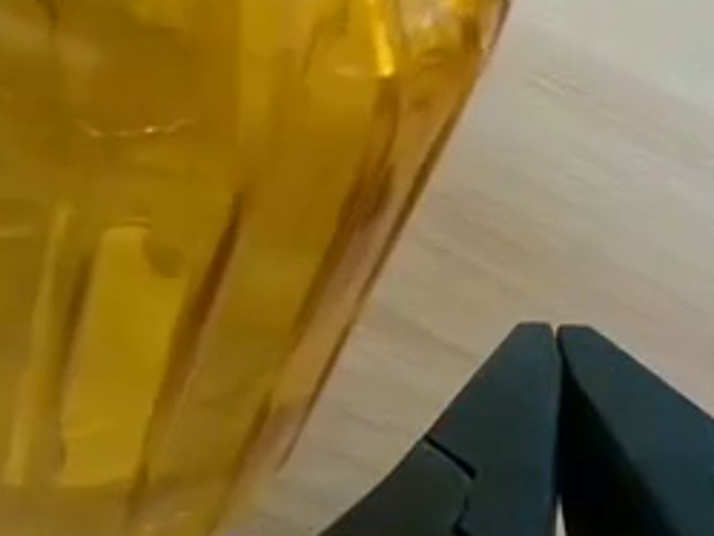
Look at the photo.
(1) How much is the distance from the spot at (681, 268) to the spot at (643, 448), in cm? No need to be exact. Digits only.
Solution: 12
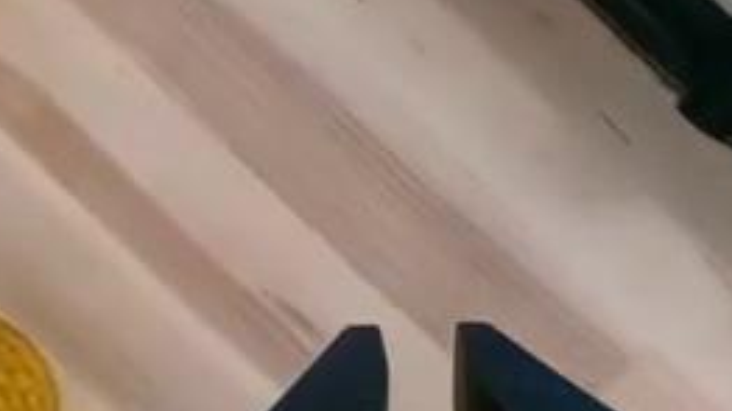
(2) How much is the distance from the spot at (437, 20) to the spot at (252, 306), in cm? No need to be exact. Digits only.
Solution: 10
